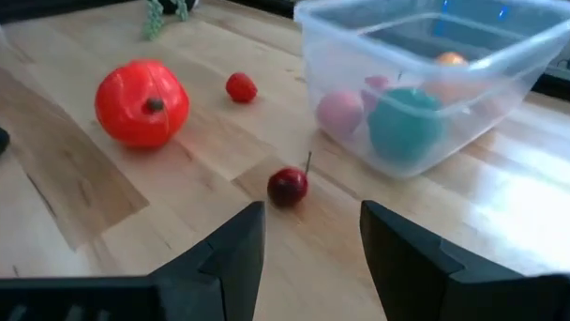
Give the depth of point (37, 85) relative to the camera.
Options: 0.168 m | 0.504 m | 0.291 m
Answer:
0.291 m
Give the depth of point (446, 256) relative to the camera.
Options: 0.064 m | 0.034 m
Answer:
0.064 m
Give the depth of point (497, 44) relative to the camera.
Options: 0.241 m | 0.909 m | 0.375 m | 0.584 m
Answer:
0.241 m
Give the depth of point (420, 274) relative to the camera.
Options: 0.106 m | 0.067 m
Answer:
0.067 m
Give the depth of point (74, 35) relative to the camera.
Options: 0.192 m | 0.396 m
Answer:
0.396 m
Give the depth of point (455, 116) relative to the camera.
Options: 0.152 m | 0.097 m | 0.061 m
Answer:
0.152 m
